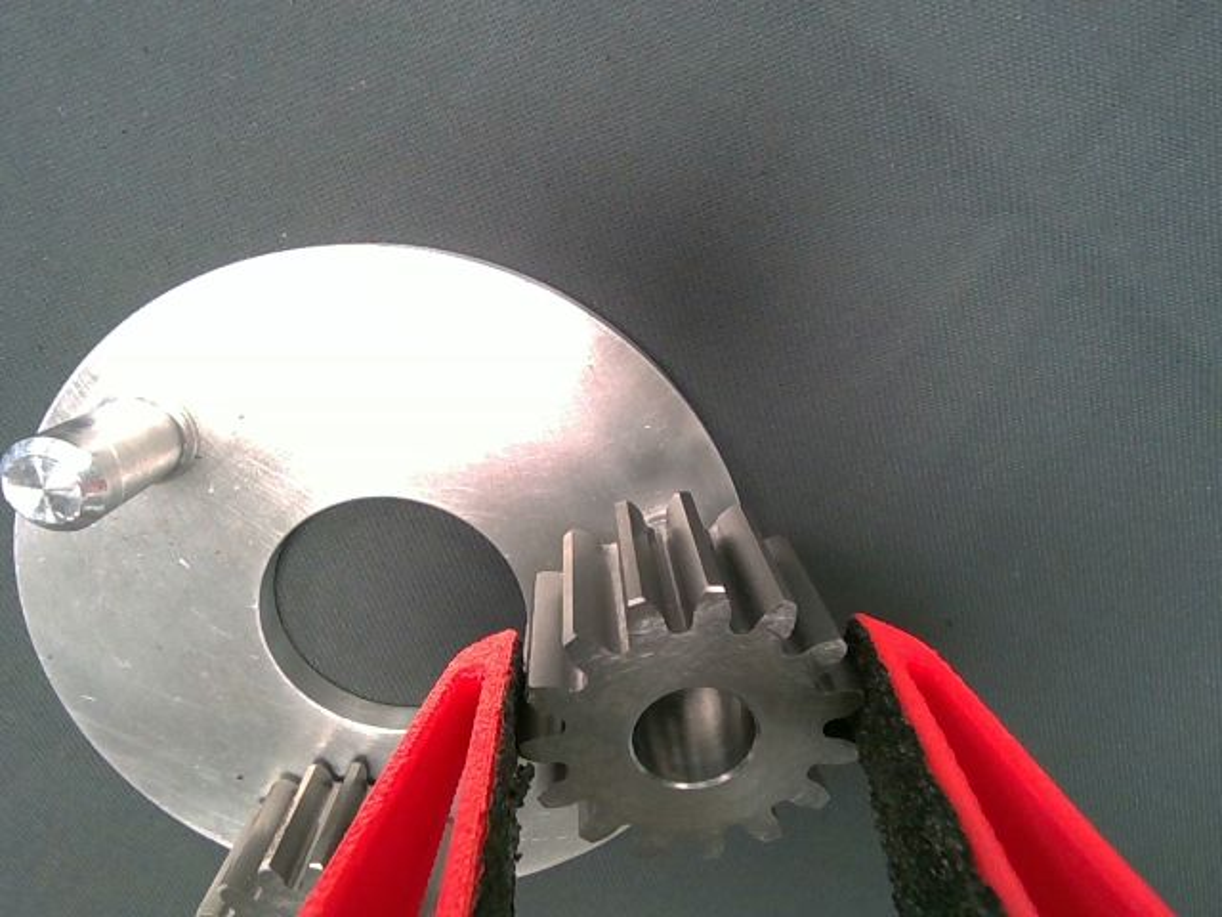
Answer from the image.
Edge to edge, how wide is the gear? 3.8 cm
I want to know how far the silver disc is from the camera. 12.7 cm
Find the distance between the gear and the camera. 9.4 cm
